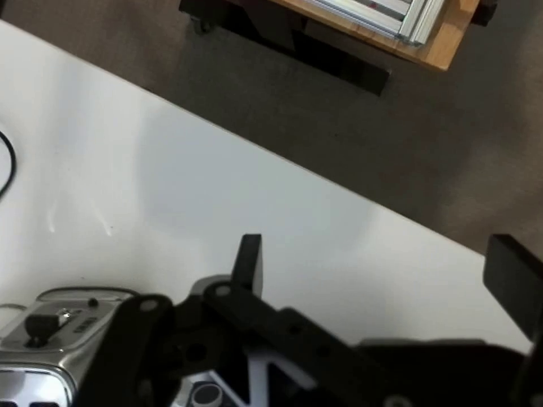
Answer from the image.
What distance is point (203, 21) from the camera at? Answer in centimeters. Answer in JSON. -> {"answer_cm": 125.6}
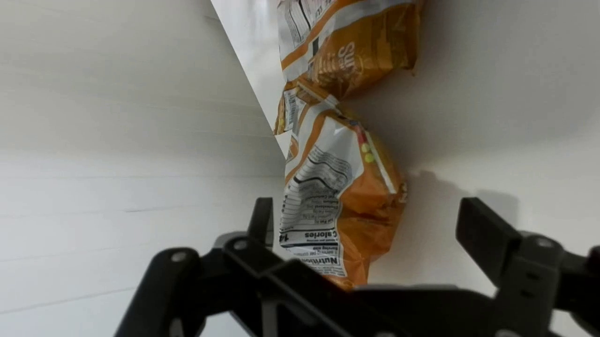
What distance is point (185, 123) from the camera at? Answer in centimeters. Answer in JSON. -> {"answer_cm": 99.0}
